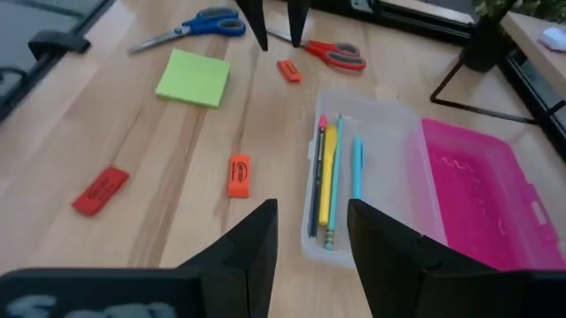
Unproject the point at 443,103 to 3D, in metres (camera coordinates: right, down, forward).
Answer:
(0.261, -0.091, 0.464)

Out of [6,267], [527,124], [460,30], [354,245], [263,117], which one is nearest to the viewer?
[354,245]

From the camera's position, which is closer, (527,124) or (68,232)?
(68,232)

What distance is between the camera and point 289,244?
0.887ft

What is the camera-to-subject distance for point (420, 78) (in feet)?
1.637

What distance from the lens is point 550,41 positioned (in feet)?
0.979

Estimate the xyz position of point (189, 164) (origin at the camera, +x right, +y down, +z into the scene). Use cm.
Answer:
(-9.8, 0.5, 29.8)

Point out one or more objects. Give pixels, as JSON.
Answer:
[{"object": "clear pencil case", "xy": [371, 180]}]

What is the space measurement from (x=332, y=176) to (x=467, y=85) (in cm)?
37.6

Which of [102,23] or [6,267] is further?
[102,23]

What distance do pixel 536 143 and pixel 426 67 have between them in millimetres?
215

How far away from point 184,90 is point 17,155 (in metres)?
0.173

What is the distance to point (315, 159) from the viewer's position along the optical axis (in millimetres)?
311

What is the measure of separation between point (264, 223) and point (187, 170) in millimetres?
232

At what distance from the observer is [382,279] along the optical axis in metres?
0.076

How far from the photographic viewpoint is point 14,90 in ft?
1.003

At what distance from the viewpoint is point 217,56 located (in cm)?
41.6

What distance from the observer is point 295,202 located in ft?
0.979
